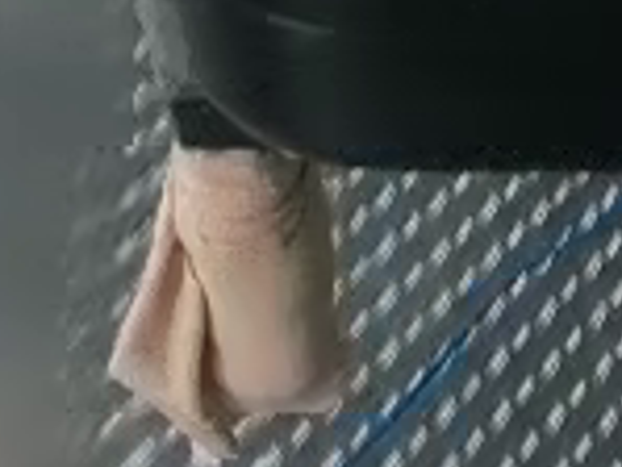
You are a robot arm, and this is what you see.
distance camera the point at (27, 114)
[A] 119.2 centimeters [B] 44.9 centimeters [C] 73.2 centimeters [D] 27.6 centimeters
B
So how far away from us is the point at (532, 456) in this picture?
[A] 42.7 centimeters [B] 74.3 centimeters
A
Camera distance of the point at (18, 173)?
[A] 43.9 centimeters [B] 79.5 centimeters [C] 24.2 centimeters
A
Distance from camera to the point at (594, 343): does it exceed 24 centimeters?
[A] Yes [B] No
A
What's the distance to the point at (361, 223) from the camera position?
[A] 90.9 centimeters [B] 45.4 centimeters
B
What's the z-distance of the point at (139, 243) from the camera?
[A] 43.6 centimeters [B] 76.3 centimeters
A
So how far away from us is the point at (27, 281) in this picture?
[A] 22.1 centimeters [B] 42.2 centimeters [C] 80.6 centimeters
B
